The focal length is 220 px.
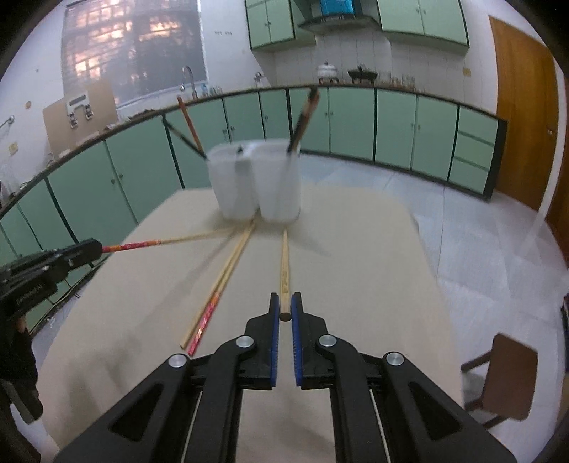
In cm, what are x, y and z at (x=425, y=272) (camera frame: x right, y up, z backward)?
(19.2, -4.1, -25.1)

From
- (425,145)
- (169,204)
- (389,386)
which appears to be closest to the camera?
(389,386)

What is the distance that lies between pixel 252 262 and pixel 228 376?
0.793ft

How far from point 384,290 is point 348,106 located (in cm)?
197.9

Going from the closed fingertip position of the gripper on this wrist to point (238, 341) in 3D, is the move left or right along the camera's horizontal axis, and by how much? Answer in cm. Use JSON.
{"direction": "left", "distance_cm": 1.9}

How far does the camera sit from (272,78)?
7.554 ft

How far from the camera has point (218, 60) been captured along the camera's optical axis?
64.31 inches

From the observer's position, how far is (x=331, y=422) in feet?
0.445

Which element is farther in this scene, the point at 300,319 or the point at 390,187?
the point at 390,187

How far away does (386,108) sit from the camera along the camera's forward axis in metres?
1.455

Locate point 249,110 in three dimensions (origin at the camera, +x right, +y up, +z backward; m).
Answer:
(-0.305, 1.149, -1.634)

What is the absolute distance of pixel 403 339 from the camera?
18.7 centimetres

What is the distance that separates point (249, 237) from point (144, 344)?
8.80 inches

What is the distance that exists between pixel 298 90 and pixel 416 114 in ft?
3.895

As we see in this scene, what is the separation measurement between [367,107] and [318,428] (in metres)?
2.084

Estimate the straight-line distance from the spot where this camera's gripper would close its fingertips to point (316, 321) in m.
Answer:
0.036

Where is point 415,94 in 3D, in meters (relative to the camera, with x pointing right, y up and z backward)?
(1.053, 1.188, -1.220)

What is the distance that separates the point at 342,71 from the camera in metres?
1.857

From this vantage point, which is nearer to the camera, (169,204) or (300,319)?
(300,319)

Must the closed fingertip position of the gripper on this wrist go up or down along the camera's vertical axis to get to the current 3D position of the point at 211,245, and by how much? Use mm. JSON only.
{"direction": "up", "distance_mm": 31}

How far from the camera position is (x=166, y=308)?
24.7 centimetres

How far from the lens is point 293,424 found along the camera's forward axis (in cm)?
13.9

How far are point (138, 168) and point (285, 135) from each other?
1568mm

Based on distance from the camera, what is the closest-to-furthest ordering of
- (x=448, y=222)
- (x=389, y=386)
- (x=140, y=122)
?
(x=389, y=386)
(x=140, y=122)
(x=448, y=222)

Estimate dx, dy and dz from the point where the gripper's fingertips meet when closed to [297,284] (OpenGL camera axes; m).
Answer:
(0.015, -0.015, -0.135)

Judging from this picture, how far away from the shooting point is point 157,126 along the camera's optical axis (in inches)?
43.08
